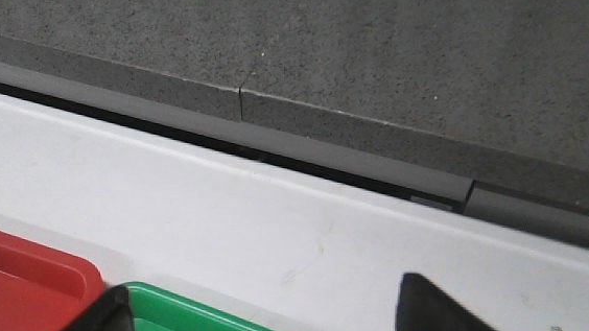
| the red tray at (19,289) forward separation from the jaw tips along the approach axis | 12 in. |
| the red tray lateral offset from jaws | 8 in left. |
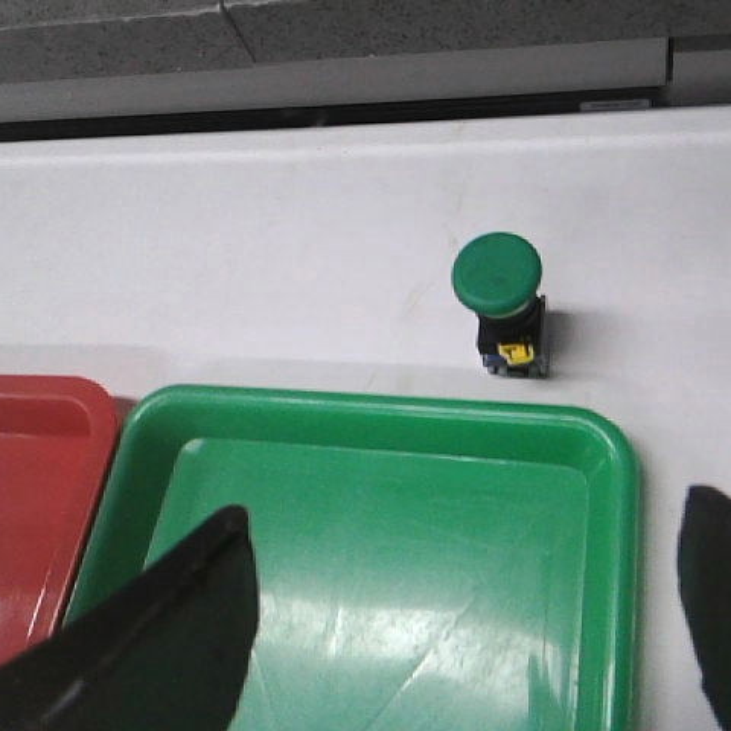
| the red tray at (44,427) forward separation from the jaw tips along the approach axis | 10 in. |
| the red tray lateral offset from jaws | 9 in left. |
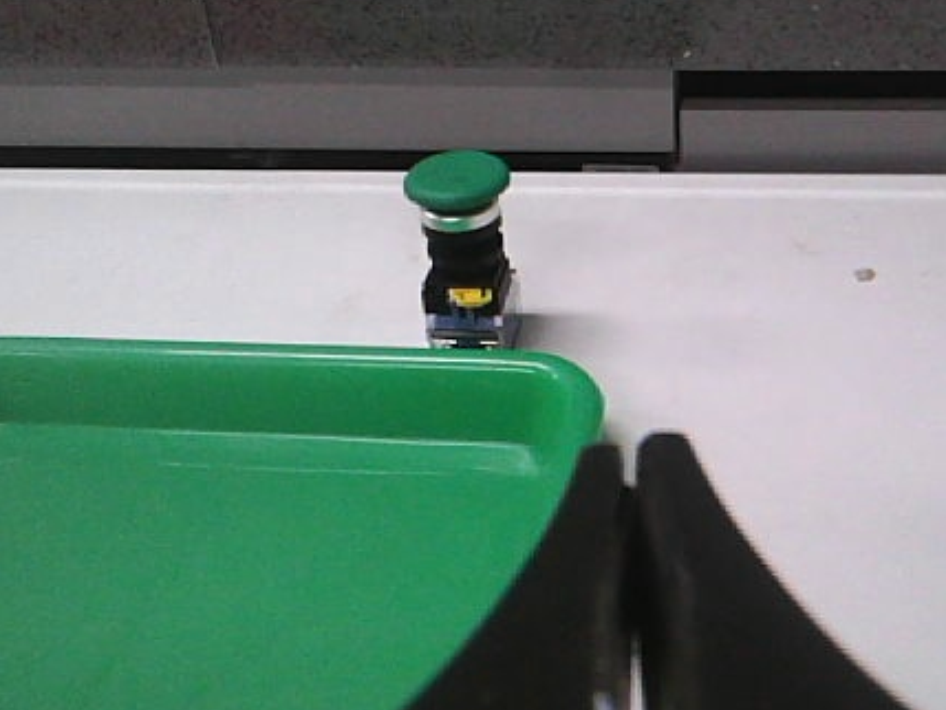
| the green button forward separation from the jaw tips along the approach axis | 11 in. |
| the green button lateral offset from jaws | 3 in left. |
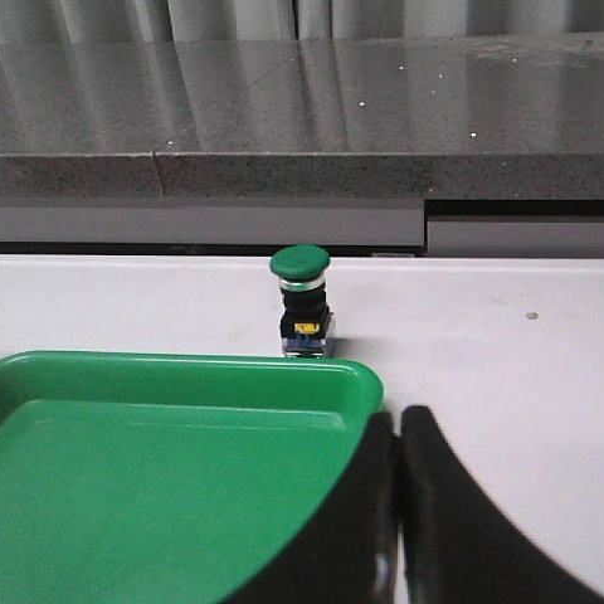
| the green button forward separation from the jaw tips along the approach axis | 11 in. |
